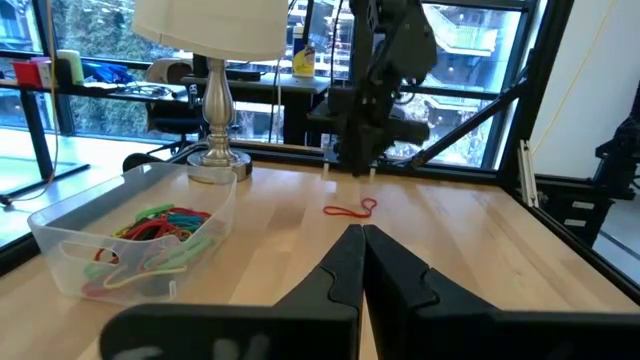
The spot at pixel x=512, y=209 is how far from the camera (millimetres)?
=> Depth: 626 mm.
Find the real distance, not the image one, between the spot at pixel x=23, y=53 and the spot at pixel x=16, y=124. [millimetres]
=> approx 950 mm
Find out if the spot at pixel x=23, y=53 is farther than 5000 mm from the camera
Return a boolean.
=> false
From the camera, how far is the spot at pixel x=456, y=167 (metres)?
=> Depth: 0.793 m.
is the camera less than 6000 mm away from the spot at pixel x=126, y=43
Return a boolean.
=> true
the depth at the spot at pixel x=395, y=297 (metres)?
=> Close to 0.068 m.
